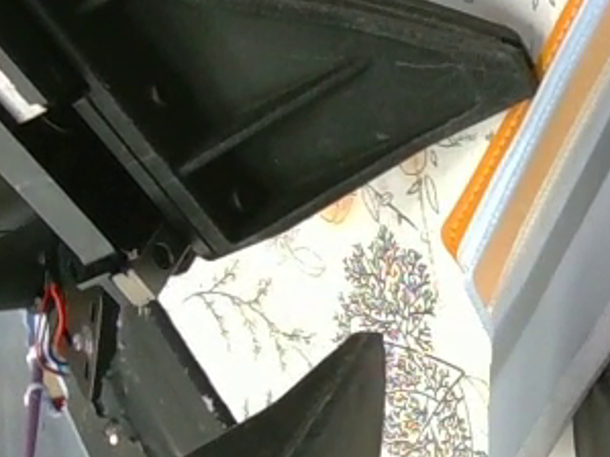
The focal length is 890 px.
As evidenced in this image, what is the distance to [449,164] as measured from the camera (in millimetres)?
224

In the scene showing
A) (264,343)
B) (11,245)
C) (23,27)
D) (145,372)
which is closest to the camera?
(23,27)

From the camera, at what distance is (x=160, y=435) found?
0.416 m

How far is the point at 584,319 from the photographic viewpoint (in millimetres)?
119

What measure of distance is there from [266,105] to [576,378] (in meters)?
0.106

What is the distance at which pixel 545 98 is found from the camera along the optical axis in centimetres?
17.8

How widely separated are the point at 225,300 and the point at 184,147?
5.90 inches

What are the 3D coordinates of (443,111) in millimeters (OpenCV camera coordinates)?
(31, -26, 195)

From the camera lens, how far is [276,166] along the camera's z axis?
21.2 cm

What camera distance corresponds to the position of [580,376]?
117 mm

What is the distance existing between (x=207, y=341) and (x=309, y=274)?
91 mm

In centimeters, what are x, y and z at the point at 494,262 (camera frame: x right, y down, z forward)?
(4.0, 0.7, 18.2)

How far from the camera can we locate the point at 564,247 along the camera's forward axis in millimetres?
139

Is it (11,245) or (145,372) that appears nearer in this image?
(145,372)

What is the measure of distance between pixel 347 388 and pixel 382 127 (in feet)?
0.323

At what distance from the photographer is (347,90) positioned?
197 millimetres

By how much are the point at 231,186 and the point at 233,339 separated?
139mm

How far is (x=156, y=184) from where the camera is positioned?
20.6cm

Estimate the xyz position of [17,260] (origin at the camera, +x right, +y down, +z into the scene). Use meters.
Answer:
(-0.148, 0.017, 0.504)

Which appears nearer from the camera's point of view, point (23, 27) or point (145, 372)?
point (23, 27)

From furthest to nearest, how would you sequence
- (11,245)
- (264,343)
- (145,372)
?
(11,245), (145,372), (264,343)

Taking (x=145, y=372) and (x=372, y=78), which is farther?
(x=145, y=372)
